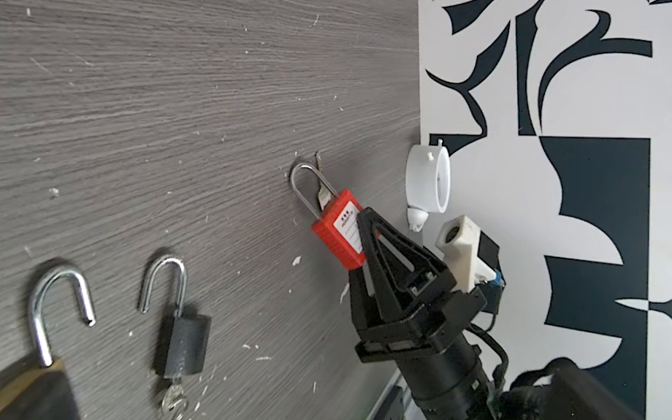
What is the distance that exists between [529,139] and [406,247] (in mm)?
418

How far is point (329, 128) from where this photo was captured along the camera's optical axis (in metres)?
0.45

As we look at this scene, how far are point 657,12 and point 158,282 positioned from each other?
68.5 cm

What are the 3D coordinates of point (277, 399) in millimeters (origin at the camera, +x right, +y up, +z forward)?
(-46, -132, 400)

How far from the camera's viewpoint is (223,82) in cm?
30.0

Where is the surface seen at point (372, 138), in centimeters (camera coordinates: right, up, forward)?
(4.0, 7.8, 54.6)

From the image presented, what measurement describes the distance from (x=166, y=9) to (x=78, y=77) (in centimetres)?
6.7

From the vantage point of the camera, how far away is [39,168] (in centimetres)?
19.7

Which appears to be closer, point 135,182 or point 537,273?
point 135,182

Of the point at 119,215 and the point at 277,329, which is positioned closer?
the point at 119,215

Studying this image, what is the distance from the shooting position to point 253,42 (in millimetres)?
325

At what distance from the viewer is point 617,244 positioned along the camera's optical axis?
719 mm

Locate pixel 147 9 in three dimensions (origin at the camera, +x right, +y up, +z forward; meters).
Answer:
(-0.098, 0.098, 0.237)

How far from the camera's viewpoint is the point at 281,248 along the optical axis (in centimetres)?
38.6

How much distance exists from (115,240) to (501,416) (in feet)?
0.95

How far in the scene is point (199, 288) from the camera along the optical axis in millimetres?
300

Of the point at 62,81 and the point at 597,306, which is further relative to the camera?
the point at 597,306

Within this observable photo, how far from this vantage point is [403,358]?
0.38m

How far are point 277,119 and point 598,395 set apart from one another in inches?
11.90

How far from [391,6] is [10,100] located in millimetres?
483

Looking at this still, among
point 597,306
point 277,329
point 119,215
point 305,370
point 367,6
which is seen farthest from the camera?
point 597,306

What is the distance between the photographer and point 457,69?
2.457 feet

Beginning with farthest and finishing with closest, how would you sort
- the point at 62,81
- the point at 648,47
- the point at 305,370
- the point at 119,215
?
the point at 648,47 > the point at 305,370 > the point at 119,215 > the point at 62,81
